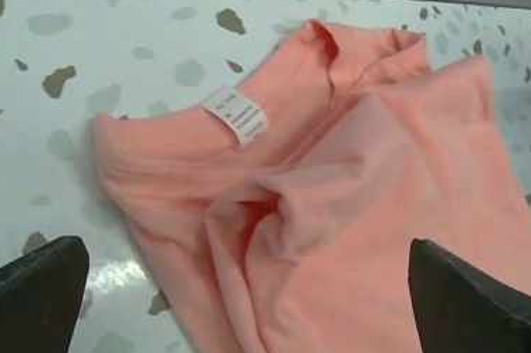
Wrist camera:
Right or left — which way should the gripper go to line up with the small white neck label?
Left.
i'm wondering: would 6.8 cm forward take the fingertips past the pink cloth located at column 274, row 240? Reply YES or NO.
YES.
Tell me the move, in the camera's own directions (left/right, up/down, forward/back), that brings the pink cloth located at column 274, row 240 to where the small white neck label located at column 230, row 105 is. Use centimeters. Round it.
Left by 2 cm, up by 6 cm, forward by 7 cm.
